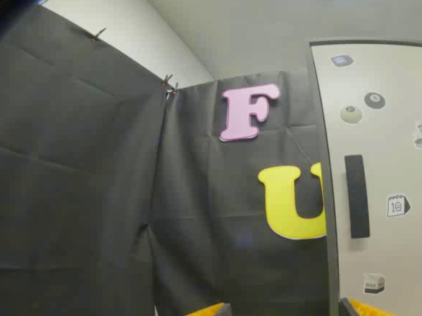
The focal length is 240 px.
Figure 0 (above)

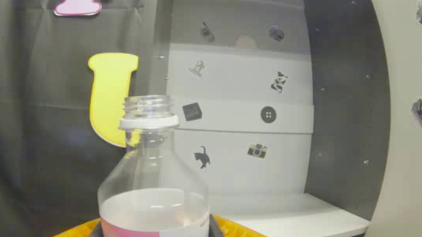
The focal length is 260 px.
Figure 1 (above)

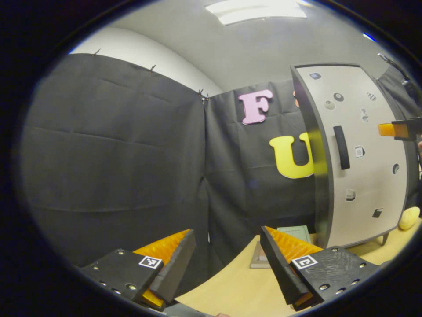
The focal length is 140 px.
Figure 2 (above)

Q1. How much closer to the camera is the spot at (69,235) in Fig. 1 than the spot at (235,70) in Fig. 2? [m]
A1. 2.050 m

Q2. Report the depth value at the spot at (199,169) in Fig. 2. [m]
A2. 1.108 m

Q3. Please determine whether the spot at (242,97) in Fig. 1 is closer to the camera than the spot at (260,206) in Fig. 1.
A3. No

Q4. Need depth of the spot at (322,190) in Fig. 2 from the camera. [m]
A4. 0.433 m

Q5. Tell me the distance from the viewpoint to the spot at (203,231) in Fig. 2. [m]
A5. 0.944 m

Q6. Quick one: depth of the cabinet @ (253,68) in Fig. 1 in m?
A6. 0.612 m

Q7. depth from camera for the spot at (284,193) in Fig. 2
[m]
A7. 0.811 m

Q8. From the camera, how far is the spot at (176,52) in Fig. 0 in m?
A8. 2.251 m

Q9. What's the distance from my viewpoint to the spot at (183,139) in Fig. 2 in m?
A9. 1.050 m

